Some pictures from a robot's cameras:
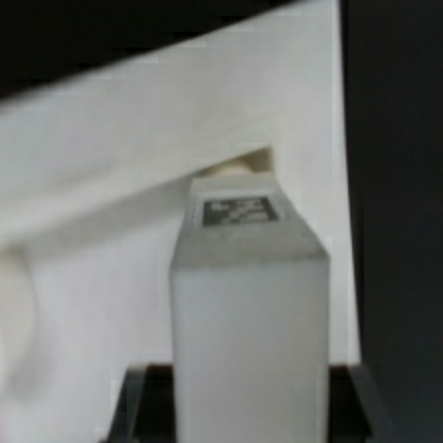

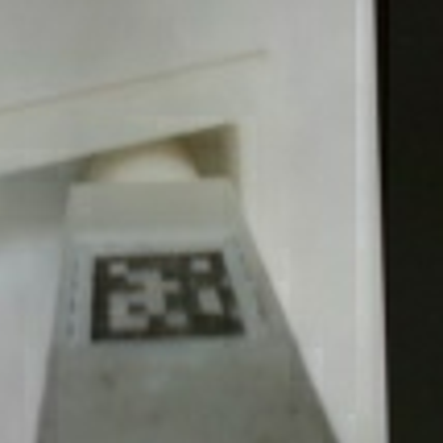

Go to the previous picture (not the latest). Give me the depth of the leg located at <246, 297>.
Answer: 57 millimeters
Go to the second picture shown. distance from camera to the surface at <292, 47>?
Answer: 126 millimeters
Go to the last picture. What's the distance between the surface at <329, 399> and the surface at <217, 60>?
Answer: 45 millimeters
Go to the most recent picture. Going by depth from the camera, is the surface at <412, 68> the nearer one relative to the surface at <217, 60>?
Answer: no
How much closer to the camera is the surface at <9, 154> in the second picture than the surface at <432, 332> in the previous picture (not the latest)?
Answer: 38 millimeters
